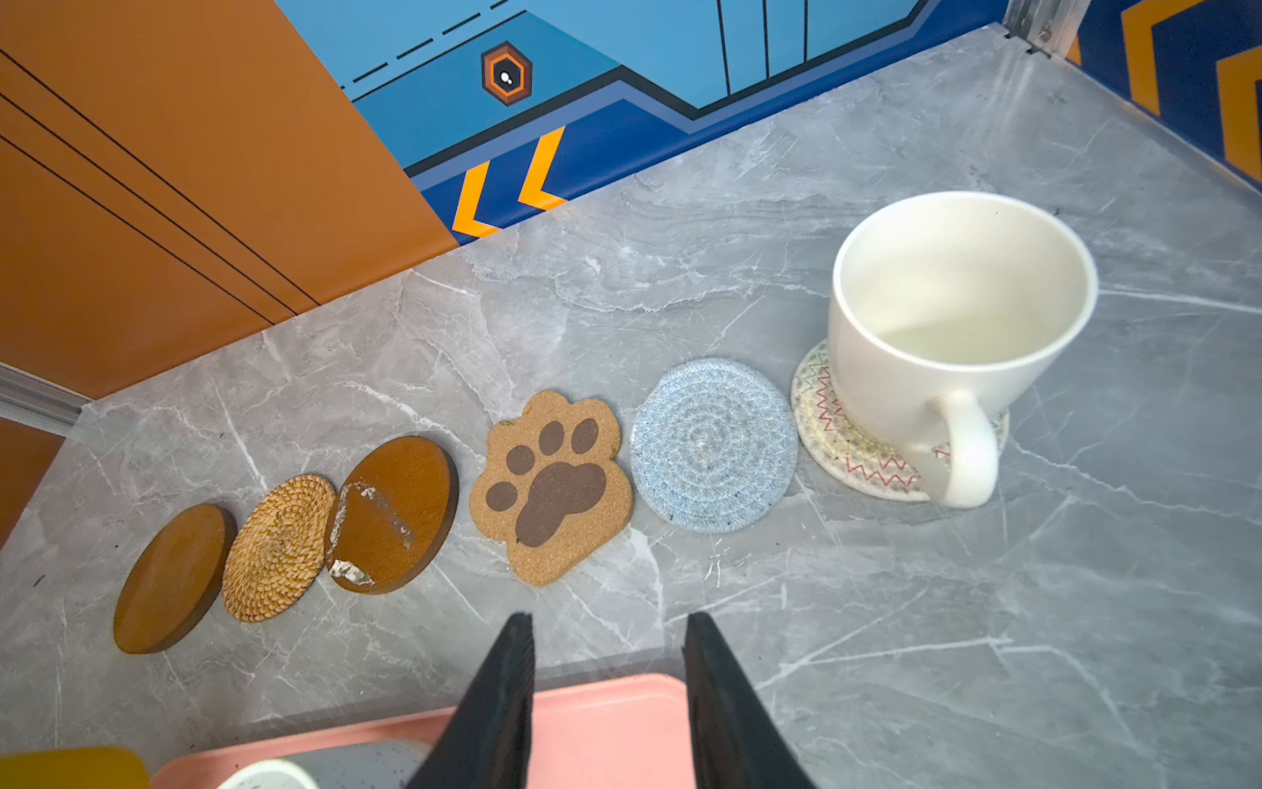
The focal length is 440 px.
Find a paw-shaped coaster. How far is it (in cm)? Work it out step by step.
Location: (549, 497)
Edges: (485, 534), (620, 430)
Size in the image = √((620 - 485)² + (534 - 430)²) = 170 px
Physical size ≈ 11.2 cm
Depth = focal length · physical size / size in the image = 440 · 11.2 / 170 = 29.0 cm
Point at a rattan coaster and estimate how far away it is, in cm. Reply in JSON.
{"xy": [273, 565], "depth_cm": 34.6}
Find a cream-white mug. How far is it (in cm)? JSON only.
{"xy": [966, 286], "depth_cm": 20.5}
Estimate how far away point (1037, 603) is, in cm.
19.8
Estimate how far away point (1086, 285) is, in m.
0.151
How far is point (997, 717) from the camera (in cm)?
18.6
